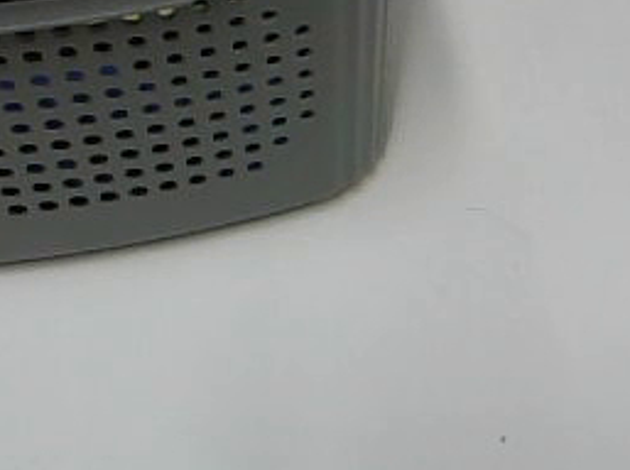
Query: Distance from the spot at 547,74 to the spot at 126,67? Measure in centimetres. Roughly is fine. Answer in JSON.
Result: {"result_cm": 20}
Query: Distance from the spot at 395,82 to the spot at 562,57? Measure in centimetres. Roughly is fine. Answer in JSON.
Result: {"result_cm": 7}
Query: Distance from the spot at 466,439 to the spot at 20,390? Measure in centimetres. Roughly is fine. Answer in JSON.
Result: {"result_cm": 15}
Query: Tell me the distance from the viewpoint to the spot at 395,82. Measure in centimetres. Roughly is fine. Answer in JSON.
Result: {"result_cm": 50}
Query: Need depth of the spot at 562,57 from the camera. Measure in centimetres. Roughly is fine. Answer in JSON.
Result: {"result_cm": 50}
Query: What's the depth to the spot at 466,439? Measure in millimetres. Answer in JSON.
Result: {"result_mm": 398}
